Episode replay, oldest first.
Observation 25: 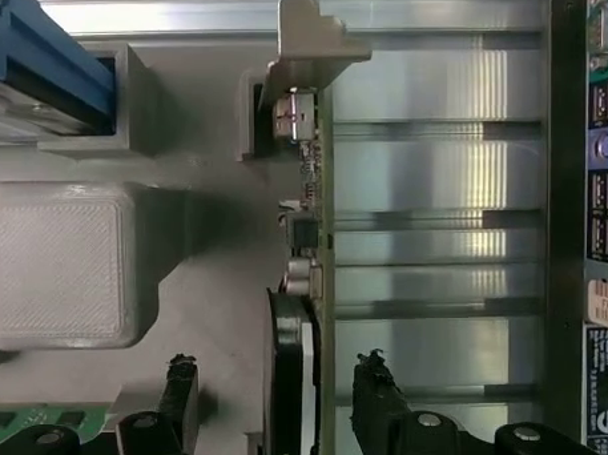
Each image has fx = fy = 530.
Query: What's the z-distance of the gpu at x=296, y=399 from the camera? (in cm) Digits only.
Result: 15.5
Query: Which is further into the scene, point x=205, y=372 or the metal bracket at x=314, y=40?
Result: point x=205, y=372
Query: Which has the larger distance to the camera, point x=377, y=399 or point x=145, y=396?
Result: point x=145, y=396
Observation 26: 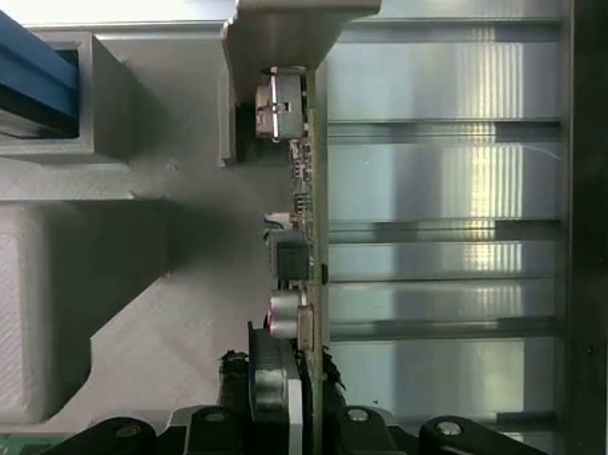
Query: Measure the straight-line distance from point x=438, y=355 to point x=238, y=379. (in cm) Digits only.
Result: 11.3
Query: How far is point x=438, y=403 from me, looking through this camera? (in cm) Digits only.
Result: 21.9
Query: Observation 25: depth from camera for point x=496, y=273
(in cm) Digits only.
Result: 24.3
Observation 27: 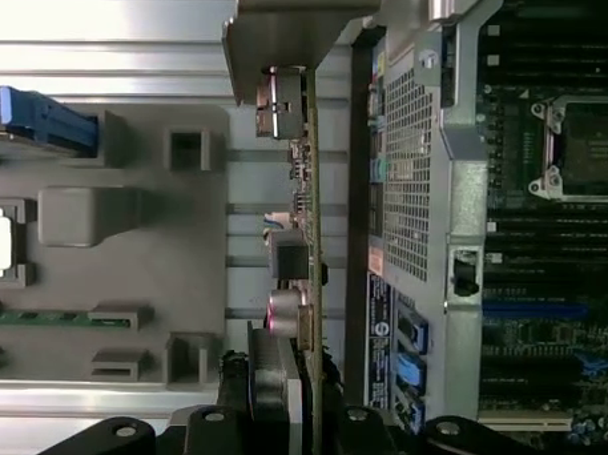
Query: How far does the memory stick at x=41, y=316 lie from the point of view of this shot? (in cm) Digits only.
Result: 36.5
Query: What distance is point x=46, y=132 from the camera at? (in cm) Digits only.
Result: 25.9
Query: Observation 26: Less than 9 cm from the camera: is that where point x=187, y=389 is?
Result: no
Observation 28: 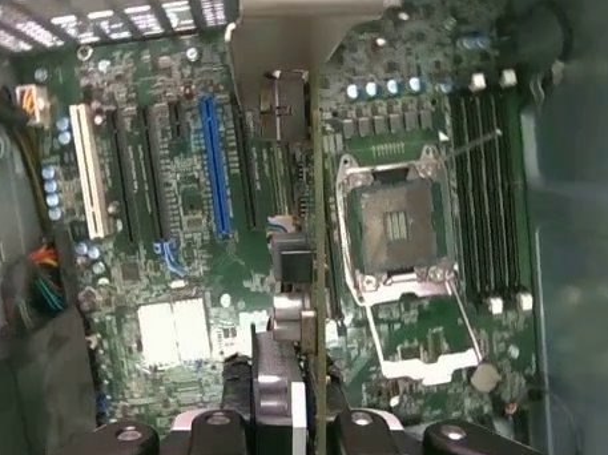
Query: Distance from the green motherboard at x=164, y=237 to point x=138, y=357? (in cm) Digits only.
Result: 8.6
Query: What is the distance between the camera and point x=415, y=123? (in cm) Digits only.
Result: 35.1
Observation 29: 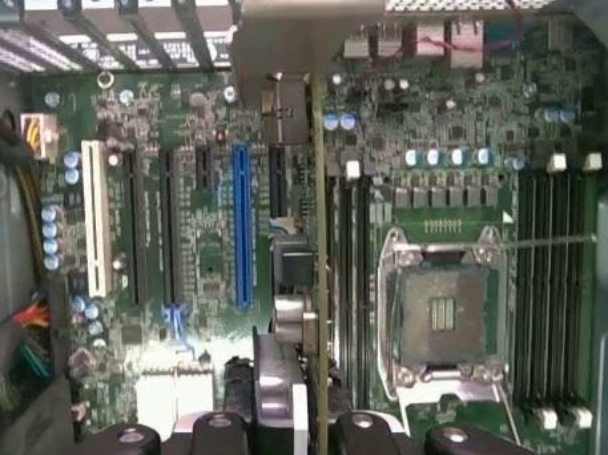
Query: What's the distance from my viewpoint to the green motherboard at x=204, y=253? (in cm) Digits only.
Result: 29.8
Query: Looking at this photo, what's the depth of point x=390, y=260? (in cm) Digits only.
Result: 30.9
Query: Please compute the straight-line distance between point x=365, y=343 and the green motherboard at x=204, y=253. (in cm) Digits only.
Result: 10.8
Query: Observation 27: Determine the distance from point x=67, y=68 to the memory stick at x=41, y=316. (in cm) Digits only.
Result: 18.4
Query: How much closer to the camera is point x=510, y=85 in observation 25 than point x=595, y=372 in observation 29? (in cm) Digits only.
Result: 8.8
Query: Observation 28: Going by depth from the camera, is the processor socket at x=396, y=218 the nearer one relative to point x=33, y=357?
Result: no
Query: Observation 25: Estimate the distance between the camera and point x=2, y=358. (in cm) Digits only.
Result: 21.4
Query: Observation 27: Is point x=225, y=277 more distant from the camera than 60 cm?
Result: no
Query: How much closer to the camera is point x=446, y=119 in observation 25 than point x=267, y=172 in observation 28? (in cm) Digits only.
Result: 10.9
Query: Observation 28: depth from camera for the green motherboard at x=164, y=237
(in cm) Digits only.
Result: 34.2
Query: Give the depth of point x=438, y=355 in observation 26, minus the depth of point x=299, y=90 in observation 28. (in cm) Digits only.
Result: 9.6
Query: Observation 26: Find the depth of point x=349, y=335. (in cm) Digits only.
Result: 21.5
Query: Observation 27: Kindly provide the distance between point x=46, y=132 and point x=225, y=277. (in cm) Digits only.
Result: 17.4
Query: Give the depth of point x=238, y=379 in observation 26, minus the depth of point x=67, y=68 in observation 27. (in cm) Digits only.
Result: -24.1
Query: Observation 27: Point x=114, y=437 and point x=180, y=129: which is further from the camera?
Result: point x=180, y=129
